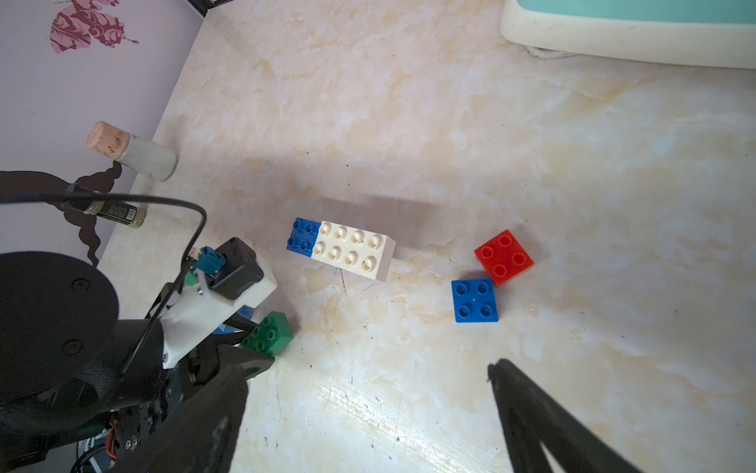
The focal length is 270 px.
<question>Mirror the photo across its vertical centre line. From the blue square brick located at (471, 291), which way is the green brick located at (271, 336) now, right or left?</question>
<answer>right</answer>
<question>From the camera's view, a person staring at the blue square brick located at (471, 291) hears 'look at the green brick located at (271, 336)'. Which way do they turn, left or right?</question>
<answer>left</answer>
